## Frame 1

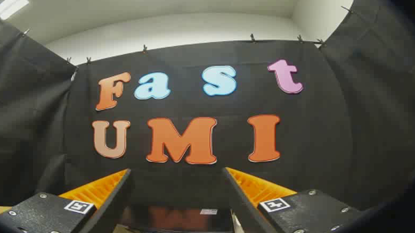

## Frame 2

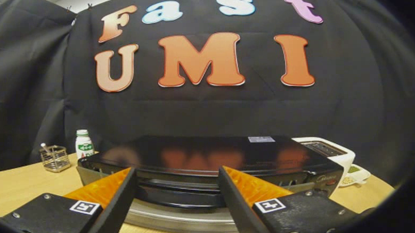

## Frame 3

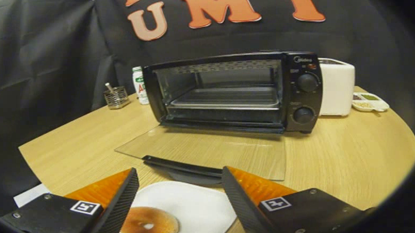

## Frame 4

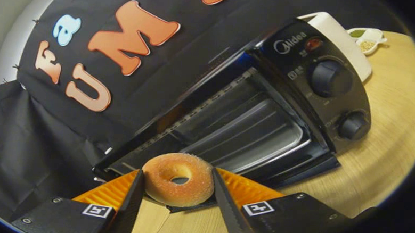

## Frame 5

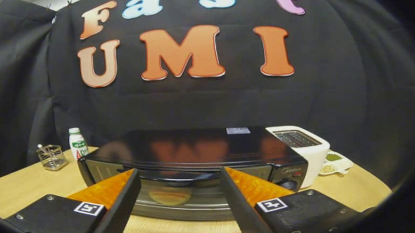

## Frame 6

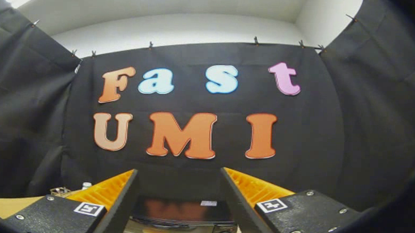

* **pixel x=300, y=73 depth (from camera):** 110.6 centimeters.
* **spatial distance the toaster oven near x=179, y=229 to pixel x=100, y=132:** 93.4 centimeters.
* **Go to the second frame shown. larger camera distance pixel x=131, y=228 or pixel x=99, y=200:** Pixel x=131, y=228.
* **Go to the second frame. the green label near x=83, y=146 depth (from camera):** 46.1 centimeters.
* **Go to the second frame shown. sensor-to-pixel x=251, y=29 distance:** 77.1 centimeters.
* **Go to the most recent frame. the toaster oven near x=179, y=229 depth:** 46.0 centimeters.
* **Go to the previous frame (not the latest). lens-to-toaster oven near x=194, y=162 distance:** 24.3 centimeters.
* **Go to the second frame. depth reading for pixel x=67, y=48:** 91.0 centimeters.
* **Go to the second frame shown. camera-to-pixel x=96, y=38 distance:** 89.0 centimeters.
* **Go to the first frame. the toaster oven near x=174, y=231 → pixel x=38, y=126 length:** 122.3 centimeters.
